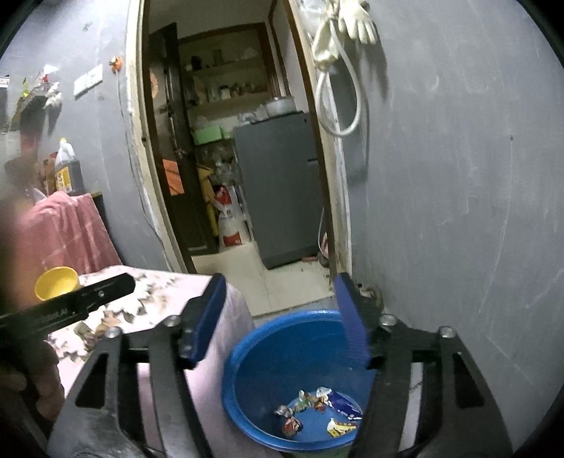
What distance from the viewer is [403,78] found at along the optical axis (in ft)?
1.36

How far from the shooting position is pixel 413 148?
1.613 feet

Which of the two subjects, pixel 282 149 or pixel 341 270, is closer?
pixel 341 270

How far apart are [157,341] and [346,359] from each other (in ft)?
1.41

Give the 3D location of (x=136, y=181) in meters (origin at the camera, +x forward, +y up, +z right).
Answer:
(0.681, 0.160, -0.534)

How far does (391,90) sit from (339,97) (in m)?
0.24

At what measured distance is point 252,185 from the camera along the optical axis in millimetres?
1114

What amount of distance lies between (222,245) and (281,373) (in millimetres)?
1439

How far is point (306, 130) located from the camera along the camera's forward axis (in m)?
1.10

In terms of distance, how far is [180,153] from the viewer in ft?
4.58

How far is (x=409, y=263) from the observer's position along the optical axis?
0.63 metres

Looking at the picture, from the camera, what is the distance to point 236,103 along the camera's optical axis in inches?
70.41

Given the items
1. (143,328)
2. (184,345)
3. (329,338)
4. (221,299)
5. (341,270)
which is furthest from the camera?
(341,270)

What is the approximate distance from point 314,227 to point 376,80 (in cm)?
88.4

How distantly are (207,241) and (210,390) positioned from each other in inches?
60.01

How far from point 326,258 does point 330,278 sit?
0.16 m

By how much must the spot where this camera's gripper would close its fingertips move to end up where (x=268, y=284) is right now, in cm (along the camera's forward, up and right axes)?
(106.3, -30.7, -5.3)

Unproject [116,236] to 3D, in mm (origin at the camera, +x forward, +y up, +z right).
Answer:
(713, -50, -668)

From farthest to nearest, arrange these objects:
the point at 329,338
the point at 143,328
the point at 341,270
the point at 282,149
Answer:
the point at 282,149 > the point at 341,270 > the point at 329,338 > the point at 143,328

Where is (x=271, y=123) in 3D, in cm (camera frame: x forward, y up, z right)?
(104.4, 52.4, -3.3)

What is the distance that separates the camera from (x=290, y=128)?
1.07 meters

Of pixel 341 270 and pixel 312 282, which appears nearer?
pixel 341 270

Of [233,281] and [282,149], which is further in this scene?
[233,281]

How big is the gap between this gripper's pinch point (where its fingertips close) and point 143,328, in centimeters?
30.2

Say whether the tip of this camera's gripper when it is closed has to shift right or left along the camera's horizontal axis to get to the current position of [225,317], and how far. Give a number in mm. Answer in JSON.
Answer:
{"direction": "left", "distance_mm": 93}

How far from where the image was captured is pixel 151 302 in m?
0.33

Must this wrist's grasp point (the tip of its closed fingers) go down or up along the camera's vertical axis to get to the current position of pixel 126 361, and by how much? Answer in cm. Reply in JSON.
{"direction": "down", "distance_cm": 1.7}
